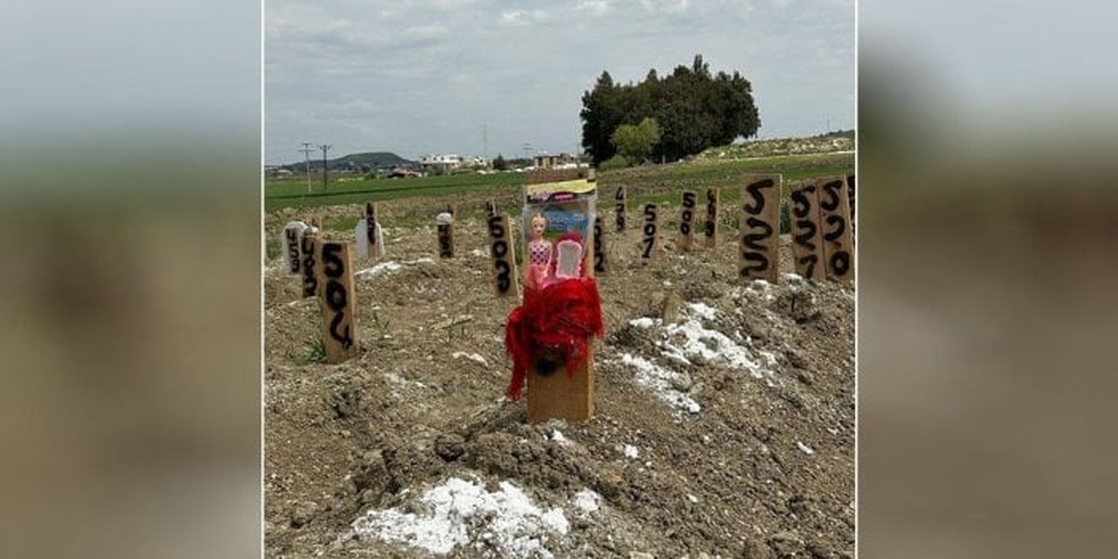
> At what distance from the camera does the doll seen at (539, 255) appear? Use m.
It's roughly 2.95 m from the lens.
> is the wooden grave marker seen at (556, 379) thinner than 0.1 m across
Yes or no?
no
> narrower than 0.1 m, the doll seen at (539, 255)? Yes or no?
yes
> For this image, determine the depth of the wooden grave marker seen at (556, 379). Use m.
It's 3.07 m away.
